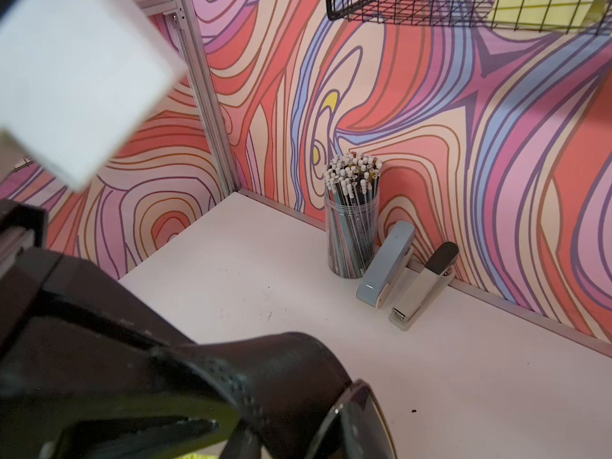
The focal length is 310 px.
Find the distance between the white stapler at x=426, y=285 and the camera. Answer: 47.1 centimetres.
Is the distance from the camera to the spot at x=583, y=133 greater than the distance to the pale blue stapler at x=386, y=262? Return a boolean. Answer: False
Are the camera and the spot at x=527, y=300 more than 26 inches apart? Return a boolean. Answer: False
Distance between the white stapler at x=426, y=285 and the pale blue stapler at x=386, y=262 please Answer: 6.9 centimetres.
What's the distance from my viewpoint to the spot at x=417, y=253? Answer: 56.8 centimetres.
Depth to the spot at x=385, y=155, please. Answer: 51.1 centimetres.
